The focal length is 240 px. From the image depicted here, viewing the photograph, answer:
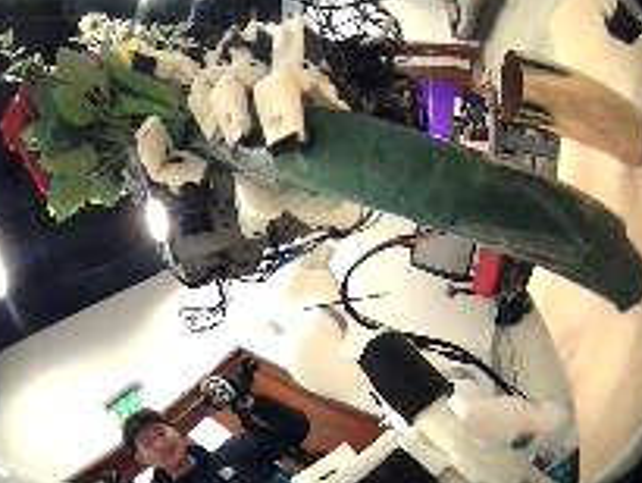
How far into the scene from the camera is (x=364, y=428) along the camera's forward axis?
1495mm

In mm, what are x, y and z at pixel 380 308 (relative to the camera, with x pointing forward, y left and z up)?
(2036, -525, -577)

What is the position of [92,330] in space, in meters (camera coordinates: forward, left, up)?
(1.907, 2.663, -1.142)

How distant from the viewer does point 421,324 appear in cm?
189.4

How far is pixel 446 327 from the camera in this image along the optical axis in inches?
72.58

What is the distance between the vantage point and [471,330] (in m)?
1.790

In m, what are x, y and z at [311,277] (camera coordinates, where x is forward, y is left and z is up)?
(0.452, 0.016, -0.069)

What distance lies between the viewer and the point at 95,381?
144.0 centimetres

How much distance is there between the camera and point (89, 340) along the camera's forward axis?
5.863ft

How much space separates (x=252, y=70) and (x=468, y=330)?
89.45 inches

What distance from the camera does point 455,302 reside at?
194.8cm

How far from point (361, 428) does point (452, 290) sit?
46.54 inches

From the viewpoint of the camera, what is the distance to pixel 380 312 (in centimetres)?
202.2

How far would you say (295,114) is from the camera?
0.106m
